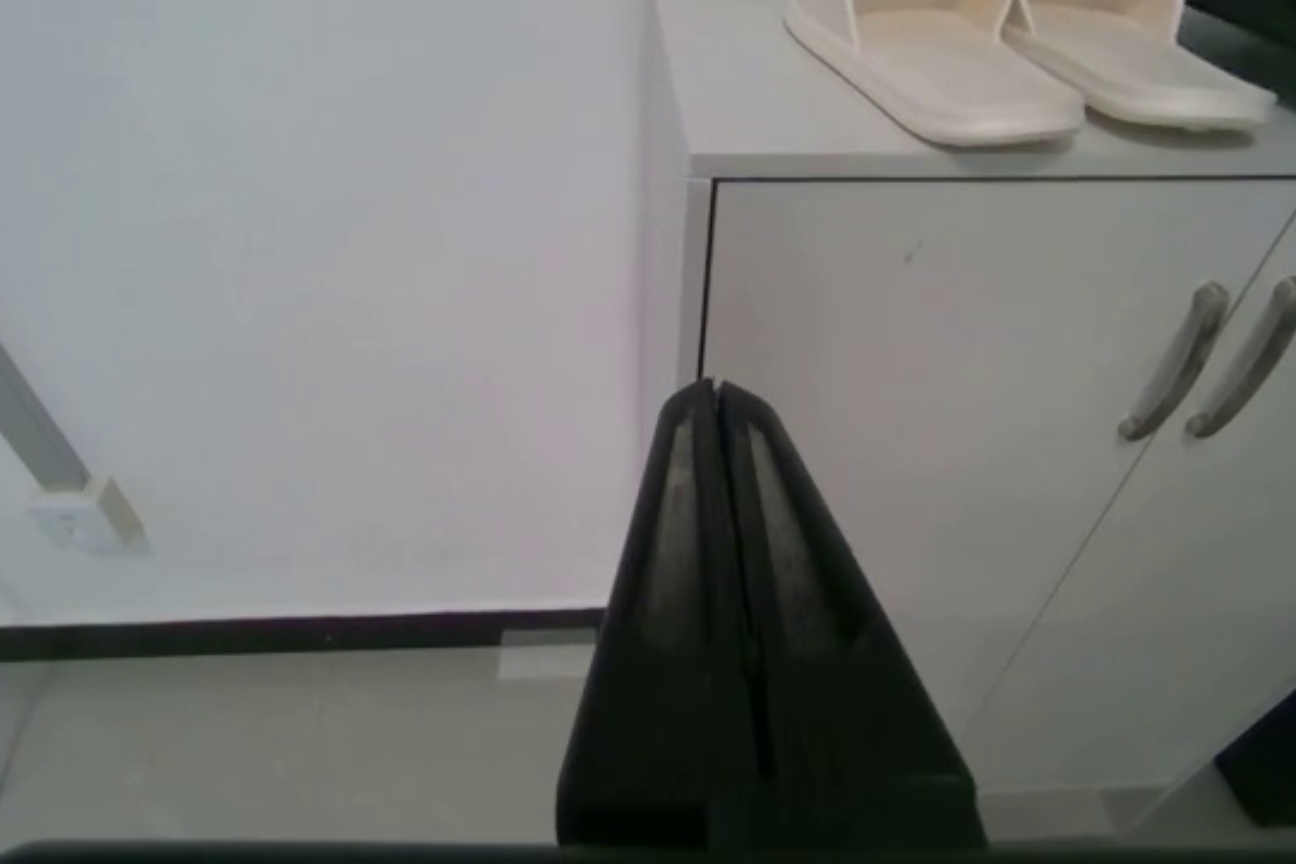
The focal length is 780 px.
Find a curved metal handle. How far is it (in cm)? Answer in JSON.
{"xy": [1213, 301], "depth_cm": 38.2}
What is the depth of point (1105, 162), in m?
0.335
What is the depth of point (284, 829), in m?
0.855
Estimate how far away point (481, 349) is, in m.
0.736
